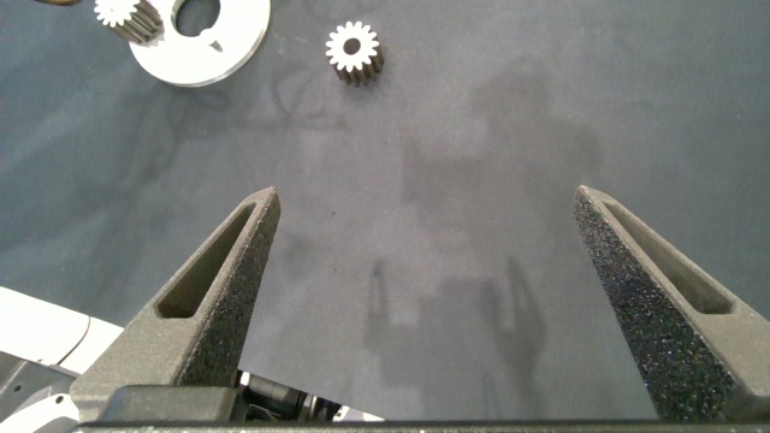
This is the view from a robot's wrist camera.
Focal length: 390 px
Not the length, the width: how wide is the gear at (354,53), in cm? Looks like 4.0 cm.
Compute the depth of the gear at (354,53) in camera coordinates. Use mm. 313 mm.
